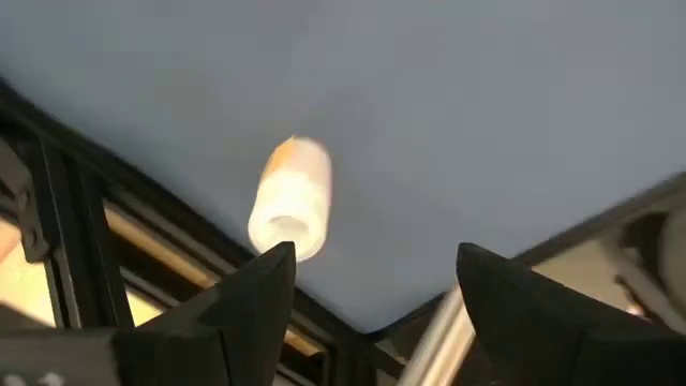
(1) Someone wants to drag the pale-capped bottle at 289,199 to the black metal rail at 64,231. Do they drag it right or left in the picture?
Solution: Left
(2) do the fingertips undershoot the black metal rail at 64,231 when the gripper goes 1.2 in forward?
Solution: Yes
